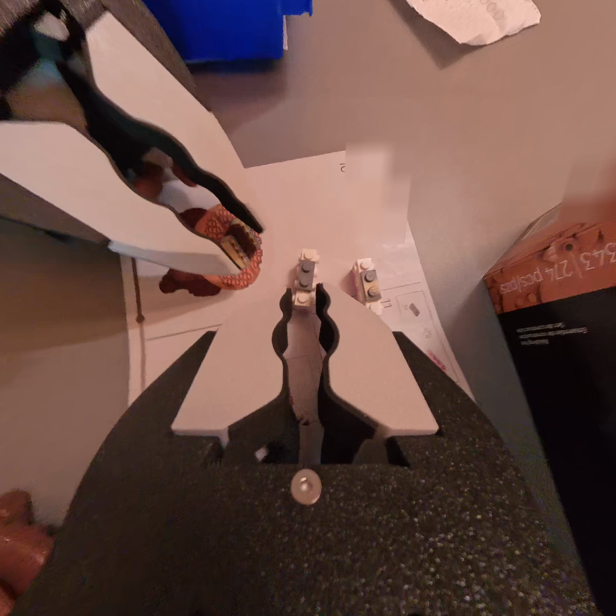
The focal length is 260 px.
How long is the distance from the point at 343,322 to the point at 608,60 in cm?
29.7

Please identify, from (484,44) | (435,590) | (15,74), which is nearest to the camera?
(435,590)

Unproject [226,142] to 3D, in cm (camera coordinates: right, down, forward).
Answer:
(-3.8, -7.6, 11.9)

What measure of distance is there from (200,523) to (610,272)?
0.148 metres

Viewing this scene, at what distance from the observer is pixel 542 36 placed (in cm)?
19.5

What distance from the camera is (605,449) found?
0.353 feet

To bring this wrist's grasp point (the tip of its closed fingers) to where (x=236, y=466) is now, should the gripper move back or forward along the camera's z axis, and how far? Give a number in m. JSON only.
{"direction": "back", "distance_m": 0.091}

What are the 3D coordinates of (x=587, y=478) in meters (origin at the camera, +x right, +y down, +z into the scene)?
(0.127, 0.077, 0.117)

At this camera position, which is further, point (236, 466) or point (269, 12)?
point (269, 12)

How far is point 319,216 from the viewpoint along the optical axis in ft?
0.536

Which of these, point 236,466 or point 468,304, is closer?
point 236,466

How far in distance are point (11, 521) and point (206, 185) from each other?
0.177m

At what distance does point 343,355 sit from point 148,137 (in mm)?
120

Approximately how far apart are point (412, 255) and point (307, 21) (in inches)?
7.73

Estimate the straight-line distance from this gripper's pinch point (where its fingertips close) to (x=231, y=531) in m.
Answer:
0.111

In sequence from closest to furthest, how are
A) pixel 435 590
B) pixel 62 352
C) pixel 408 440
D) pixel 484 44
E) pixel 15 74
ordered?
1. pixel 435 590
2. pixel 408 440
3. pixel 15 74
4. pixel 62 352
5. pixel 484 44

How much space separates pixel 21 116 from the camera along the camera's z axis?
0.088 metres

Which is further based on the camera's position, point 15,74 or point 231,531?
point 15,74

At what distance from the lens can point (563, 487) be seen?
13.0 centimetres

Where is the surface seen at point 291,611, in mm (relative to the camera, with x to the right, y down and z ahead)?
(-2, 43, 36)

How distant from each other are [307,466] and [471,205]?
184 mm

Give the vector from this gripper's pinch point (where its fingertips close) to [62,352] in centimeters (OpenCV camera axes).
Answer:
(-13.5, 3.5, 0.1)

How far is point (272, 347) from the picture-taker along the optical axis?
0.086 m

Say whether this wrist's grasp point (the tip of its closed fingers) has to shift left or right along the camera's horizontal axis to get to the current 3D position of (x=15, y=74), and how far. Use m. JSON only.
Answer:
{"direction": "left", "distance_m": 0.098}

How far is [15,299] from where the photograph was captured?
5.87 inches

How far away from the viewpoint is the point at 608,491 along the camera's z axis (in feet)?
0.358

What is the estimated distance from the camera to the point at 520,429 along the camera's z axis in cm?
14.1
